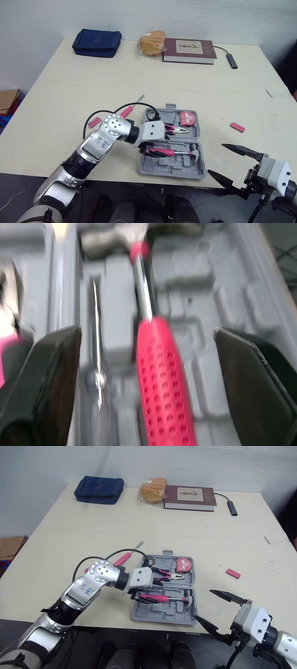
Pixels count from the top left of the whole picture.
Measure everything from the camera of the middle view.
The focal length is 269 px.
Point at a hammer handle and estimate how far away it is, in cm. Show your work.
Location: (164, 399)
Edge pixels: (143, 414), (190, 407)
Size in the image = √((190 − 143)² + (414 − 407)²) = 48 px
True size ≈ 2.0 cm
Depth = focal length × true size ÷ size in the image = 269 × 2.0 ÷ 48 = 11.2 cm
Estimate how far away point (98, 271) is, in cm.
15.3
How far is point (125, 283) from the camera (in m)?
0.145
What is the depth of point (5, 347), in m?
0.125
